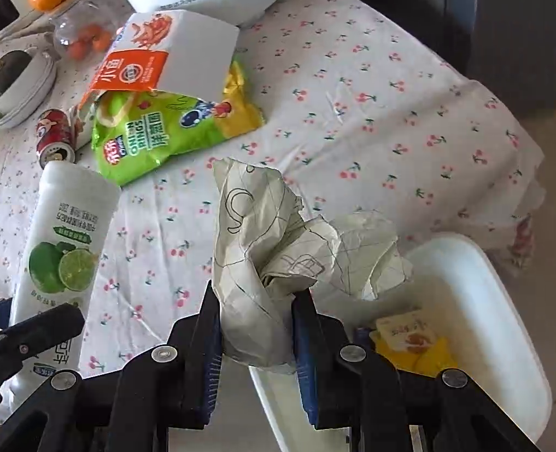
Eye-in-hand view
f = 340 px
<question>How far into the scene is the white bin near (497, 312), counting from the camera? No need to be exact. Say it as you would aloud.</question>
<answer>Twenty-four centimetres</answer>
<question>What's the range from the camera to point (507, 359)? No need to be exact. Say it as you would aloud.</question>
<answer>Twenty-four centimetres</answer>
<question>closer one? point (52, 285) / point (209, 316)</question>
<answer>Point (209, 316)</answer>
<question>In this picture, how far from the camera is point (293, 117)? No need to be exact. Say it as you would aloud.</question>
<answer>Thirty centimetres</answer>
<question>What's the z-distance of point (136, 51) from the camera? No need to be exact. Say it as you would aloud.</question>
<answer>Twenty-nine centimetres</answer>
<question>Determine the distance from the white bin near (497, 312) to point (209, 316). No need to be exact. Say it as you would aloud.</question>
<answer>Twenty-seven centimetres</answer>
